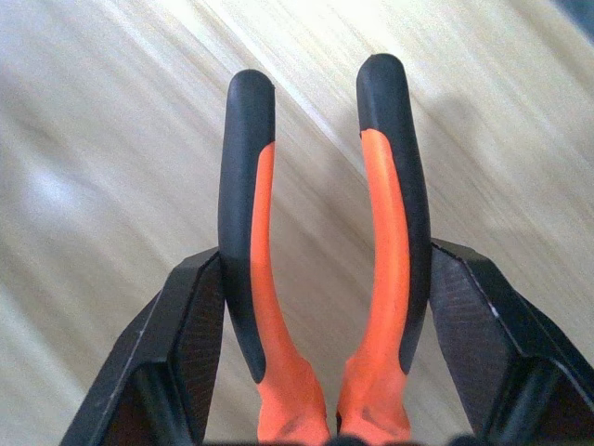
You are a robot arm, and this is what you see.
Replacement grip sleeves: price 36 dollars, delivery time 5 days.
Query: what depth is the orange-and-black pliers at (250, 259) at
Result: Roughly 8.6 cm.
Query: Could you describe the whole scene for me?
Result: A tool with two orange and black handles is seen from above, with its handles pointing away from the camera. Dark gripper fingers sit on either side of it. Behind it is a pale, wood-grained surface with a bright patch of glare on the left.
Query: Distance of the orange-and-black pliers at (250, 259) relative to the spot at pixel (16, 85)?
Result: Just about 12.8 cm.
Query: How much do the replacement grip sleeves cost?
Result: The replacement grip sleeves cost 36 dollars.
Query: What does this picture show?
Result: It shows a gripper's two dark fingers on either side of the orange and black handles of a hand tool, above a light wood-grained surface.
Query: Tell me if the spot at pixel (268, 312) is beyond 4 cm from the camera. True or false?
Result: true
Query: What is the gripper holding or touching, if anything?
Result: The orange and black tool handles
